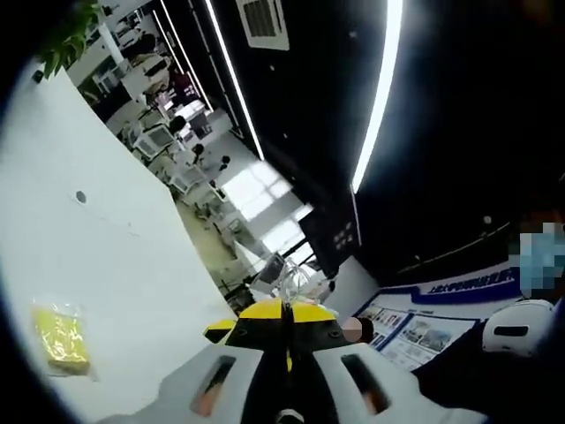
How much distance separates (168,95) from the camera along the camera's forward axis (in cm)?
220.8

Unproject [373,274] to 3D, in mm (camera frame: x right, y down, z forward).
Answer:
(2313, 1633, 4332)

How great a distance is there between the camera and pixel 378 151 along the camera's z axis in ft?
7.291

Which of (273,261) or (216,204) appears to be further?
(216,204)

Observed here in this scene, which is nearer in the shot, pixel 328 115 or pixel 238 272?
pixel 328 115

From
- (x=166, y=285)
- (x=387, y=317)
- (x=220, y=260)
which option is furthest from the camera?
(x=220, y=260)

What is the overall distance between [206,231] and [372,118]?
12.982 ft

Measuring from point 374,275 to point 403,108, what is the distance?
13.488ft

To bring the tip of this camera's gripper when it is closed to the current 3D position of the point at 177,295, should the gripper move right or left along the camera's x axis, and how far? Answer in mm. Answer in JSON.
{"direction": "left", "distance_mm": 340}

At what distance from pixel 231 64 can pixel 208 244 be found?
3900 mm

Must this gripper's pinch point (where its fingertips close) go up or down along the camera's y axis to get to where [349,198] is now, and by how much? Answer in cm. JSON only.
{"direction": "up", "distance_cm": 12.3}

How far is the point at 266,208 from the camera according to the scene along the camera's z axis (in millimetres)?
5336

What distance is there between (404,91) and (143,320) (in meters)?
2.344

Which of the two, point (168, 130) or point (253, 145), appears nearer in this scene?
point (168, 130)

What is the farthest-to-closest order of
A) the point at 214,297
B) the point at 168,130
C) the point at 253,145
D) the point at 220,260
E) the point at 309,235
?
the point at 253,145 → the point at 220,260 → the point at 168,130 → the point at 309,235 → the point at 214,297

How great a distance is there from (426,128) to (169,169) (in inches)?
140.09

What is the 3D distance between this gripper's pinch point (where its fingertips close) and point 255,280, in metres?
0.856

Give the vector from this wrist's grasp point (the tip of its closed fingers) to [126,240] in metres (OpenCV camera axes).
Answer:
(-0.463, 0.033, 0.269)

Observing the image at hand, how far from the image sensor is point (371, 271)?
436.6 cm

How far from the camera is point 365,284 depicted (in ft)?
13.759

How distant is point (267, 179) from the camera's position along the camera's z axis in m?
5.674

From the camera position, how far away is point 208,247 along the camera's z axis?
3.459 metres

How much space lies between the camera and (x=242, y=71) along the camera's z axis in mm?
3164

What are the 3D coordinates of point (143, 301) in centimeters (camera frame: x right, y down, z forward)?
(-34.5, 21.7, 31.4)

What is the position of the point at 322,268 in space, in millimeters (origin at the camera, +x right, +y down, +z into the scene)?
(233, 354, 1130)

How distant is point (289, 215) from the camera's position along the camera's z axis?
5.280m

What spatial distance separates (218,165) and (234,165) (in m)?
2.520
